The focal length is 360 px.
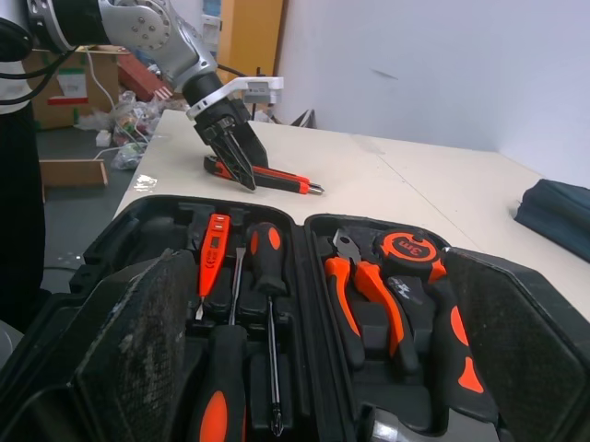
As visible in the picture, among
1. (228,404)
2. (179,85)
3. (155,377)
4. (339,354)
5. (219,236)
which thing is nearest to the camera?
(155,377)

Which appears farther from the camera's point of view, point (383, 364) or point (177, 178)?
point (177, 178)

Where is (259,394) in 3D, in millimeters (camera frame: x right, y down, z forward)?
(-19, 93, 191)

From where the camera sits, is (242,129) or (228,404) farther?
(242,129)

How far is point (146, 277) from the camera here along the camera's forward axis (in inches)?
2.89

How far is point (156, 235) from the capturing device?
12.21 inches

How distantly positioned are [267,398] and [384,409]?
0.208 feet

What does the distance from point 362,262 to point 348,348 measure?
95 mm

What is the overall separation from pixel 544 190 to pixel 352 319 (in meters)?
0.411

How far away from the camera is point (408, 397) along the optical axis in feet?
0.669

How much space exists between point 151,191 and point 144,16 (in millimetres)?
173

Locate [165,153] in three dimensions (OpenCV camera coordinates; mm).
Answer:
(-173, -87, 486)

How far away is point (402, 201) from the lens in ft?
1.658

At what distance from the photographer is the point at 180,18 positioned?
0.389 m

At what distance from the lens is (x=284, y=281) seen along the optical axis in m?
0.269

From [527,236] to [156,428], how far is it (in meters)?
0.535

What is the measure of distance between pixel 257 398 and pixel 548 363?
159 mm

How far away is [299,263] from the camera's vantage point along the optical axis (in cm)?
27.8

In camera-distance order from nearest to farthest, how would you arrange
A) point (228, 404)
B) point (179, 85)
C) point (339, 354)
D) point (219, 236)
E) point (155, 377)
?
1. point (155, 377)
2. point (228, 404)
3. point (339, 354)
4. point (219, 236)
5. point (179, 85)

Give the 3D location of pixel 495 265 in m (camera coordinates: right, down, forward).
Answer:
(0.043, 0.010, 0.077)

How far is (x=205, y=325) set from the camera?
22.6 centimetres

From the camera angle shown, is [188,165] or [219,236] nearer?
[219,236]

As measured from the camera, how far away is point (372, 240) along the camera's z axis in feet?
1.118
